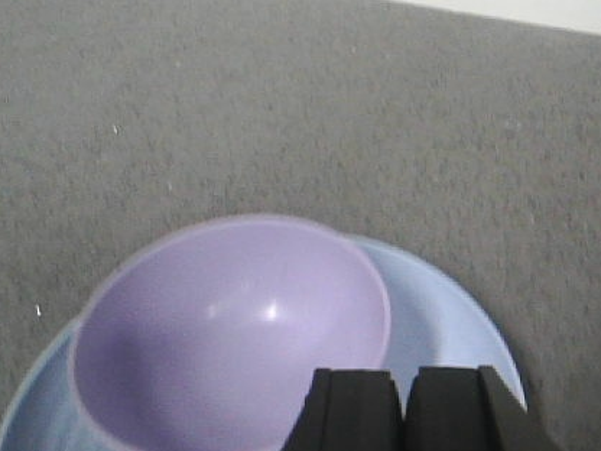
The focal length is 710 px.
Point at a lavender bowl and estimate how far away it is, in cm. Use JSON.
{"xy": [202, 340], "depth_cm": 34.7}
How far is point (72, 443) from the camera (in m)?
0.32
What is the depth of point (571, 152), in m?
0.48
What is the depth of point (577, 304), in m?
0.39
